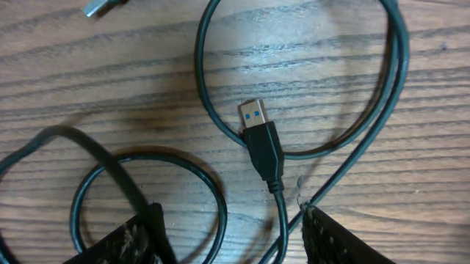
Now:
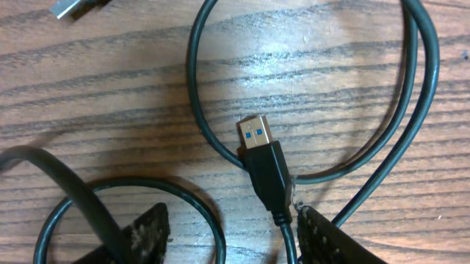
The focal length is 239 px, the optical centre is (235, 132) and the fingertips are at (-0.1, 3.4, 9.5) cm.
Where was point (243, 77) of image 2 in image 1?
[244, 66]
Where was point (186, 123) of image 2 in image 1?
[194, 106]
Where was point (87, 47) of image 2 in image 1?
[110, 40]
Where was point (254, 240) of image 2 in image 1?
[252, 208]
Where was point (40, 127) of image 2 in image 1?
[72, 109]
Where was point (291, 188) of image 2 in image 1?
[283, 163]
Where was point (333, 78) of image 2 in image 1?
[323, 67]
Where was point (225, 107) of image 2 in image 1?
[227, 92]
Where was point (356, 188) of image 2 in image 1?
[340, 164]
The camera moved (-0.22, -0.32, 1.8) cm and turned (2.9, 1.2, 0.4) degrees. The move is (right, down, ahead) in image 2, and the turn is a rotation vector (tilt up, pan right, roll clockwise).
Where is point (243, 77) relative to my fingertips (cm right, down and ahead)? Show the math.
Match in image 1: (244, 66)
Lens distortion: small
Corrected for the turn = (244, 66) rotated by (-2.9, -1.2, -0.4) degrees = (238, 79)
Shift in x = 238 - 243 = -5 px, too small to triangulate
Depth: about 10.8 cm
Right of the camera = (x - centre x) * depth / focal length = (243 - 235) * 10.8 / 239 = 0.4 cm
Down from the camera = (y - centre y) * depth / focal length = (77 - 132) * 10.8 / 239 = -2.5 cm
Offset = (right, down, depth) - fingertips = (0.4, -2.5, 10.8) - (-0.1, 3.4, 9.5) = (0.5, -5.9, 1.3) cm
Would the fingertips close on that exact spot? no
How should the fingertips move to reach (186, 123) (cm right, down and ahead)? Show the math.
Match in image 1: (194, 106)
Lens distortion: small
Corrected for the turn = (194, 106) rotated by (-2.9, -1.2, -0.4) degrees = (189, 118)
Shift in y = 118 - 123 = -5 px, too small to triangulate
Depth: about 10.9 cm
Right of the camera = (x - centre x) * depth / focal length = (186 - 235) * 10.9 / 239 = -2.2 cm
Down from the camera = (y - centre y) * depth / focal length = (123 - 132) * 10.9 / 239 = -0.4 cm
Offset = (right, down, depth) - fingertips = (-2.2, -0.4, 10.9) - (-0.1, 3.4, 9.5) = (-2.1, -3.8, 1.4) cm
Would the fingertips close on that exact spot? no
